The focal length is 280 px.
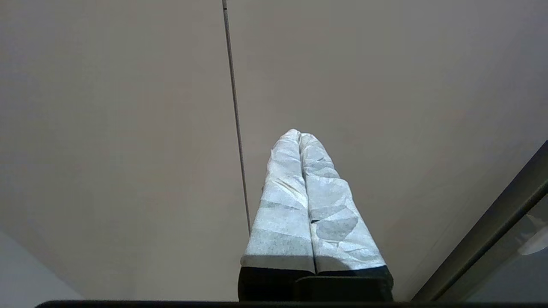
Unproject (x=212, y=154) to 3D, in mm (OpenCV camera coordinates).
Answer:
(-108, -7, 484)

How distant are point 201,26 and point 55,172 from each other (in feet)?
1.12

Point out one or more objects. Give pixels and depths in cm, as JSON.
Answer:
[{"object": "cabinet doors", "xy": [129, 128], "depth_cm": 42.7}]

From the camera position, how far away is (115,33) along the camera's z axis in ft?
1.13

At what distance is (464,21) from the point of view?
39.5 cm

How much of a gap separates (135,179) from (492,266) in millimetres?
889

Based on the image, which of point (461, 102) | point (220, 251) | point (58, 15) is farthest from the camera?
point (220, 251)

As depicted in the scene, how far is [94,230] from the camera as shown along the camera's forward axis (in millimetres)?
553

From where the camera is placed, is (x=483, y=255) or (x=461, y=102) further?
(x=483, y=255)

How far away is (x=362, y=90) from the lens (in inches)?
17.49

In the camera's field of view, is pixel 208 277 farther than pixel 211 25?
Yes

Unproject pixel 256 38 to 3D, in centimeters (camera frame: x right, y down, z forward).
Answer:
(-2.5, -16.0, 37.3)

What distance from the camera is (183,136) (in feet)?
1.48

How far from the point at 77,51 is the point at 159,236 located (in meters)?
0.39

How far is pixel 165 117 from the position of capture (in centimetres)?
42.5

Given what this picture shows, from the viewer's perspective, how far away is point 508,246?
704 millimetres

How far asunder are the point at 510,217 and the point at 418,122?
0.43 meters

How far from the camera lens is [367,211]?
63.3 centimetres
